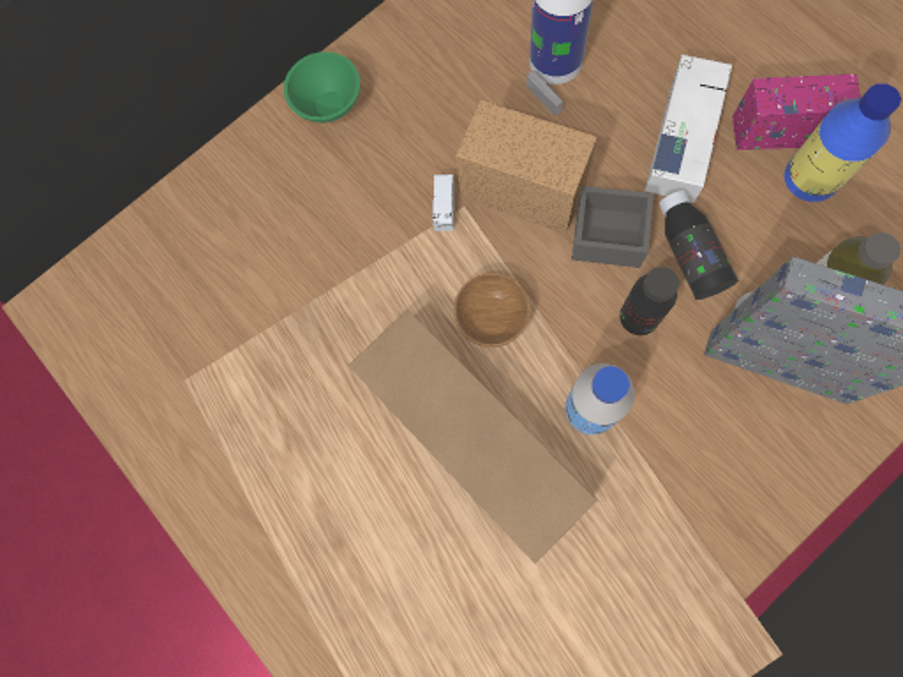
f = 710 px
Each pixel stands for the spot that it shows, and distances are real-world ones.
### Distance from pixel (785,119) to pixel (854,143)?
approximately 0.087 metres

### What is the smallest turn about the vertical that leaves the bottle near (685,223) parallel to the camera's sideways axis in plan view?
approximately 70°

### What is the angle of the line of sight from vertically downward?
approximately 15°

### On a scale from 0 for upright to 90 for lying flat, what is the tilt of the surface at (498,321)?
approximately 89°

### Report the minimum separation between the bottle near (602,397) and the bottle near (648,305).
approximately 0.066 metres

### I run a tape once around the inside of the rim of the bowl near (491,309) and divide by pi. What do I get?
approximately 0.076 metres

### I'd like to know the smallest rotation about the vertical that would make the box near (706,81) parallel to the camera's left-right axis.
approximately 73°

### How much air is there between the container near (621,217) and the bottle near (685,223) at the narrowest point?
approximately 0.010 metres

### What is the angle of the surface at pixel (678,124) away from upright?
approximately 90°

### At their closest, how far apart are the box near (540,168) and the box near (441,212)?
approximately 0.008 metres

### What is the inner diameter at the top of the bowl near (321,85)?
approximately 0.080 metres

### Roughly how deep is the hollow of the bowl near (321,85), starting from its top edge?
approximately 0.037 metres

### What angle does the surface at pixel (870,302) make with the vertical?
approximately 90°

